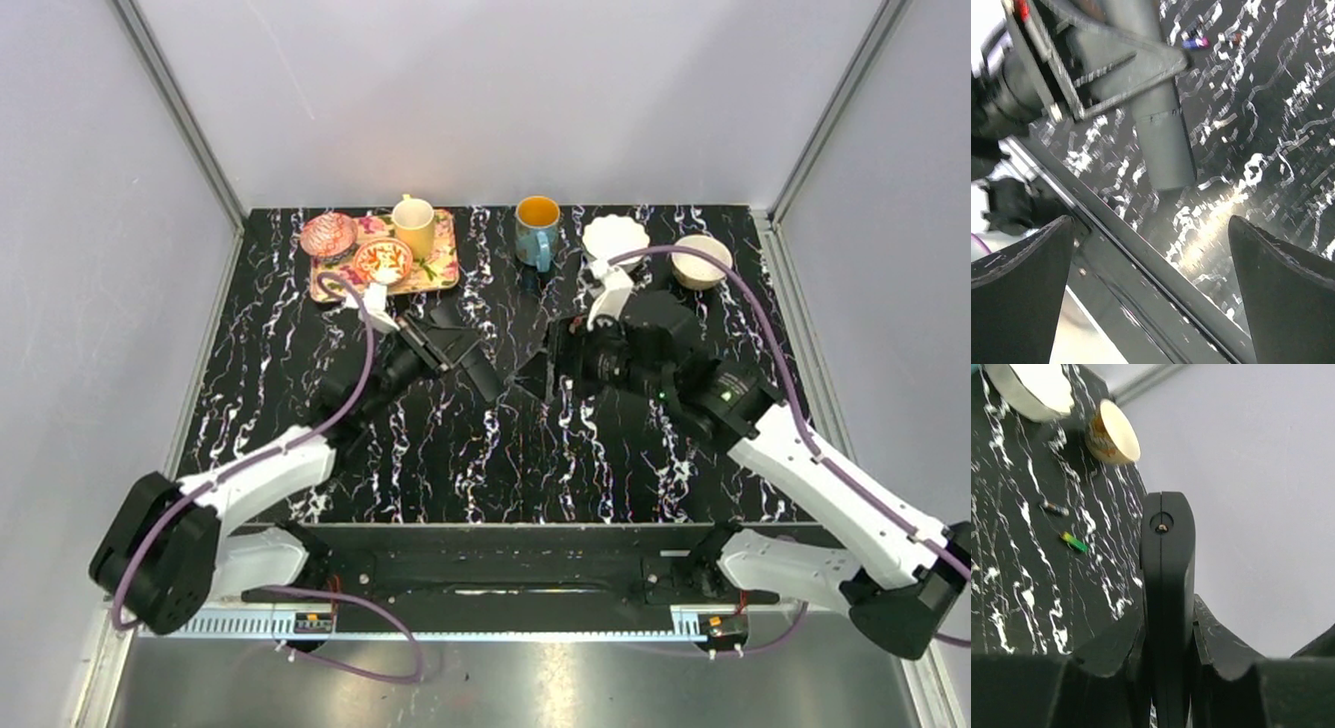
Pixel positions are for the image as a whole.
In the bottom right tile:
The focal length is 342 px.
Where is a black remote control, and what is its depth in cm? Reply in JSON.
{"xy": [1166, 595], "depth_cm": 7.8}
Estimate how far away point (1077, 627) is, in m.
0.43
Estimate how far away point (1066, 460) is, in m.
0.54
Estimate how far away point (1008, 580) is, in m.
0.36
